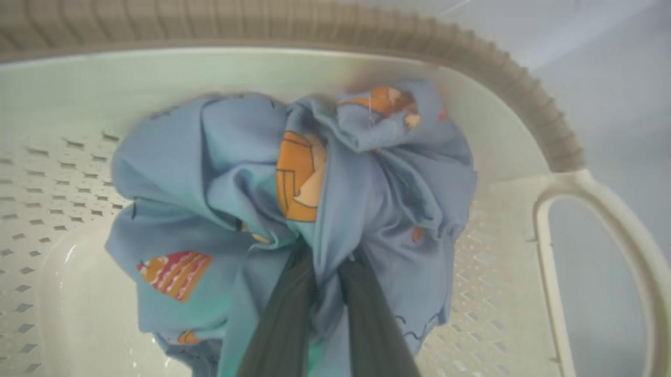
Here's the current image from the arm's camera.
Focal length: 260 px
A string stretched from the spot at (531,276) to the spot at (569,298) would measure 29.8 centimetres.
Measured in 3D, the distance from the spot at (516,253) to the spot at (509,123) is 5.8 centimetres.
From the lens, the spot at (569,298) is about 30.0 centimetres away.
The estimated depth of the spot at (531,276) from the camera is 10.8 centimetres.
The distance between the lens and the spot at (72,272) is 16.3 centimetres.
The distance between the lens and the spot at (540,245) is 10.2 centimetres.
